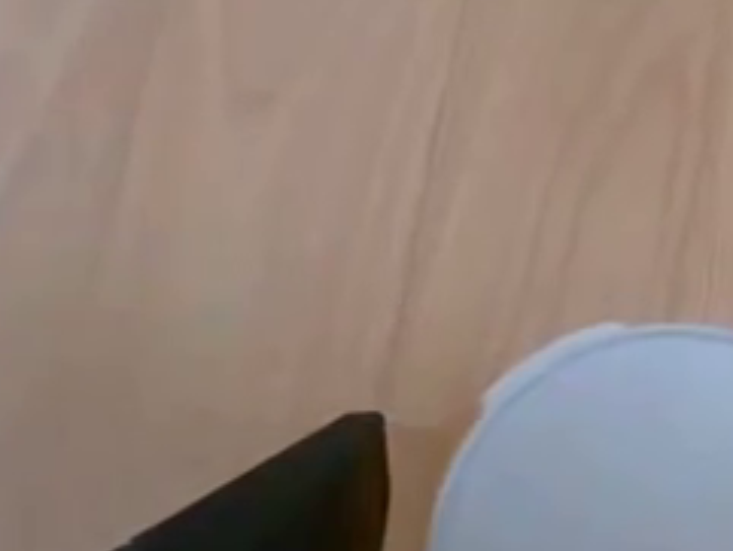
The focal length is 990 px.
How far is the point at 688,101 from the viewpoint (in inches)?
6.25

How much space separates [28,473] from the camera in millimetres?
164

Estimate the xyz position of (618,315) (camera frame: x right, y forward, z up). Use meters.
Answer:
(0.041, 0.154, -0.006)

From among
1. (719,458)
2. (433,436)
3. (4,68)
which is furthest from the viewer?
(4,68)

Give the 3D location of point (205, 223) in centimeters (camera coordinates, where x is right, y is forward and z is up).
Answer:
(-2.4, 16.8, 0.8)

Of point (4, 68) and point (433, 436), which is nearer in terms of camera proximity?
point (433, 436)

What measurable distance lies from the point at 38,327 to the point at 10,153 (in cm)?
2.9

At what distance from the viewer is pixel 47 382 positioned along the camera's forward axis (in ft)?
0.547

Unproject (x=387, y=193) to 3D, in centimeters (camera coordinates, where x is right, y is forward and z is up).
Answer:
(0.4, 16.4, 1.3)

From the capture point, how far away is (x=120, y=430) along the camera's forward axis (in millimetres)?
163

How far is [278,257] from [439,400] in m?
0.035

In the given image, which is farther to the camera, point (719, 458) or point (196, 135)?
point (196, 135)

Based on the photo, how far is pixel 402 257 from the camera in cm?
16.2

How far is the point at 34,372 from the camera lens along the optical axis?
167 mm

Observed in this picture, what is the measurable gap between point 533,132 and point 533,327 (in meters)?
0.033

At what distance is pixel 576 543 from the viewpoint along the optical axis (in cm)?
8.8

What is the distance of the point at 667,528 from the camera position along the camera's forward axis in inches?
3.42

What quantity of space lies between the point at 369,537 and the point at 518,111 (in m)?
0.085

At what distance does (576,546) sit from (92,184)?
0.111 m

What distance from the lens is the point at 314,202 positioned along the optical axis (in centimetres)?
16.6

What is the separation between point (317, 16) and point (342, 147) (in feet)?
0.076

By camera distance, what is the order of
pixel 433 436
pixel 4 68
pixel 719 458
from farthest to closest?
pixel 4 68
pixel 433 436
pixel 719 458
